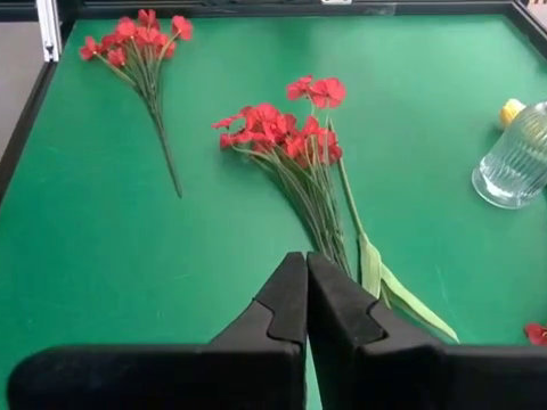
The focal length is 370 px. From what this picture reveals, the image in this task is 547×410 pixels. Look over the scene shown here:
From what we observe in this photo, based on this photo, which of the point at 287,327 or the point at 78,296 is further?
the point at 78,296

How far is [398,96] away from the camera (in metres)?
0.497

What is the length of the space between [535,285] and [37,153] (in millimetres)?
528

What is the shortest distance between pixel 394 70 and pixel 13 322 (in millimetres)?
540

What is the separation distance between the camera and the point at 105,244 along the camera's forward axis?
34.5cm

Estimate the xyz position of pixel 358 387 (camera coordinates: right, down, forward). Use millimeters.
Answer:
(14, 30, 60)

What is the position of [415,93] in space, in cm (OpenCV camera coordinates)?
(19.2, -15.1, 50.2)

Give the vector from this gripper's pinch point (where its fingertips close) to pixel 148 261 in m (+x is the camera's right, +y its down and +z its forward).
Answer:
(-0.124, 0.032, 0.228)

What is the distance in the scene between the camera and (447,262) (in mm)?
348

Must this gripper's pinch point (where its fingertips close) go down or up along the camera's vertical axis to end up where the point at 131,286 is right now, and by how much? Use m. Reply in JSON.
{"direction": "down", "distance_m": 0.052}

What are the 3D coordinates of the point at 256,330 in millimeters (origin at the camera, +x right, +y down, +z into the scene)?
(-3, 21, 62)

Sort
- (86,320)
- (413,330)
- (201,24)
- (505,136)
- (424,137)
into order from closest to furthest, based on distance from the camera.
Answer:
1. (413,330)
2. (86,320)
3. (505,136)
4. (424,137)
5. (201,24)

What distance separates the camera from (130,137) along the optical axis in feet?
1.414

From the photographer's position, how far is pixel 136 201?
0.377 metres

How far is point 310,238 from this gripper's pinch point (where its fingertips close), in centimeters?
25.1

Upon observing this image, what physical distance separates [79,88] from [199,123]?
0.177m

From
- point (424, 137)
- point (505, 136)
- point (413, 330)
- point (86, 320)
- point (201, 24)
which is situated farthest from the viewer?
point (201, 24)

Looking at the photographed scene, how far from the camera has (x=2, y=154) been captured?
0.411 metres

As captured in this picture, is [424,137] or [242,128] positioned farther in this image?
[424,137]

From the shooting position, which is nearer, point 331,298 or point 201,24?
point 331,298

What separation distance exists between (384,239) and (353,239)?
0.031 metres

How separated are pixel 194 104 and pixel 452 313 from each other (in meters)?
0.373

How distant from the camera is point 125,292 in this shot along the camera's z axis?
1.044ft

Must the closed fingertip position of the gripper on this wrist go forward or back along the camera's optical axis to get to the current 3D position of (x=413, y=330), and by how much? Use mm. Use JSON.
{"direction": "back", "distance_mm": 46}

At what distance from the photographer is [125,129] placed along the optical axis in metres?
0.438

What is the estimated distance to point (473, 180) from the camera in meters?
0.407

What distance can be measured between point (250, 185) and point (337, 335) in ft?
1.085
